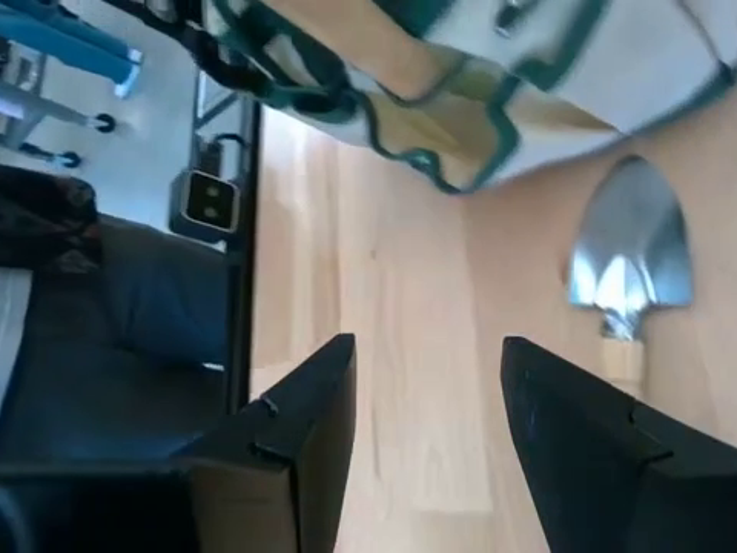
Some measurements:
From where the picture was taken, pixel column 711, row 335 is about 7.1 inches away.
Comparing how far pixel column 478, row 177 and pixel column 241, row 294 are from the camera, the nearer is pixel column 478, row 177.
In this image, the depth of pixel column 390, row 292 is roughly 11.5 inches.
The range from the camera to pixel column 277, row 421 is 2.7 inches.
Pixel column 231, row 23 sits 7.1 inches from the camera.
Seen from the camera, pixel column 247, row 257 lies at a depth of 15.9 inches.
Taking depth into account, pixel column 478, row 177 and pixel column 241, row 294 are 10.4 inches apart.
The distance separating pixel column 711, row 335 and pixel column 390, row 292 is roughly 6.3 inches.
